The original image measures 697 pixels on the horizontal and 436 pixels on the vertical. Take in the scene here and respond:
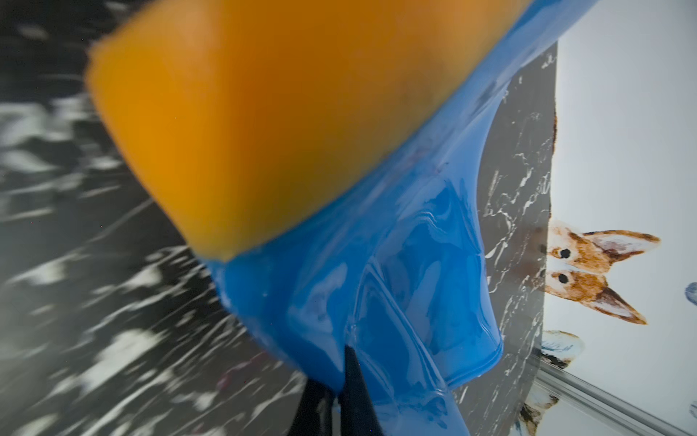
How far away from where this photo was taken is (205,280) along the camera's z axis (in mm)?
94

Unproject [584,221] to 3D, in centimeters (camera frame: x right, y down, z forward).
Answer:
(34.6, 0.1, 34.2)

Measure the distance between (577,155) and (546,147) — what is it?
2.58 inches

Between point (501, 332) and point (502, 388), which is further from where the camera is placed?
point (502, 388)

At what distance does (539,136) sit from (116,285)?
0.368m

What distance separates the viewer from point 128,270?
7.9 cm

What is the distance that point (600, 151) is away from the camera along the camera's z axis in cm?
29.8

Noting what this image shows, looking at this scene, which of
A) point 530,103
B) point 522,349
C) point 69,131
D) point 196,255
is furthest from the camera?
point 522,349

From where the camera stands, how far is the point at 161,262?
84 mm

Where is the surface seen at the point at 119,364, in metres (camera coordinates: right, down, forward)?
(-0.074, 0.045, 0.082)

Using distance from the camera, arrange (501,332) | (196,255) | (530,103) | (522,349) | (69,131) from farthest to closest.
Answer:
1. (522,349)
2. (501,332)
3. (530,103)
4. (196,255)
5. (69,131)

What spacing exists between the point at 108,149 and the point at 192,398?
0.090 m

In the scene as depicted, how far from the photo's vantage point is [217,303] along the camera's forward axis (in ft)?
0.319

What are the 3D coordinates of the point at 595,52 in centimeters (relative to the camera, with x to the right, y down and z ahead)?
(27.9, -17.0, 26.4)

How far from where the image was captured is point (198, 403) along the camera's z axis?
3.89 inches

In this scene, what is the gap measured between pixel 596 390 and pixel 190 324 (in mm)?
674

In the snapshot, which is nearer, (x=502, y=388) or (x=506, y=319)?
(x=506, y=319)

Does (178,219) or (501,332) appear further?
(501,332)

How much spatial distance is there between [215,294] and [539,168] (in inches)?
13.93

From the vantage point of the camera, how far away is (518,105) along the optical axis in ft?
0.742

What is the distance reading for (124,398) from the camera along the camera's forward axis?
0.278ft

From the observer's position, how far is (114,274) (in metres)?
0.077

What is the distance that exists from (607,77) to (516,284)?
0.236m
